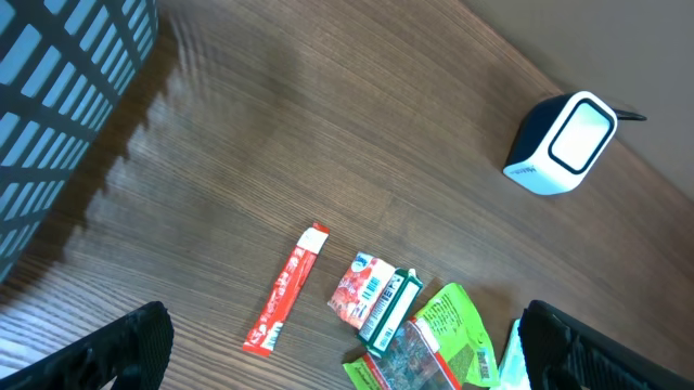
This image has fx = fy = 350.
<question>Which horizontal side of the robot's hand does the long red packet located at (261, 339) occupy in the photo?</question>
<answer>left</answer>
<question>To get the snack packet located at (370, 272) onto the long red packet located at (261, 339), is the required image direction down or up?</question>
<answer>down</answer>
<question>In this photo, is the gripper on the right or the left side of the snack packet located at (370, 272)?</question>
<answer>left</answer>
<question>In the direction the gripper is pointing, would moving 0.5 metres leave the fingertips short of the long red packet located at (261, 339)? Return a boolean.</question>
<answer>false</answer>
